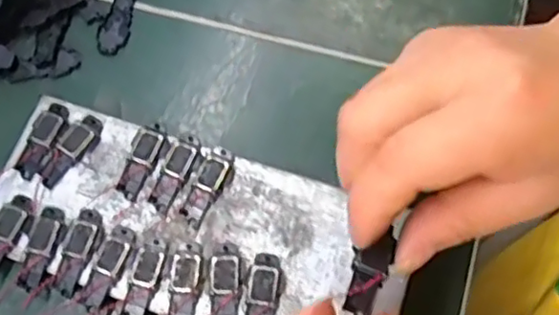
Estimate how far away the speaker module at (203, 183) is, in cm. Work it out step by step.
Endpoints: (225, 150), (190, 225)
Real size ≈ 3.9 cm
Apparent size = sqrt((225 - 190)^2 + (225 - 150)^2) = 83 px
Focal length ≈ 600 px
Depth = focal length * real size / apparent size = 600 * 3.9 / 83 = 28.2 cm
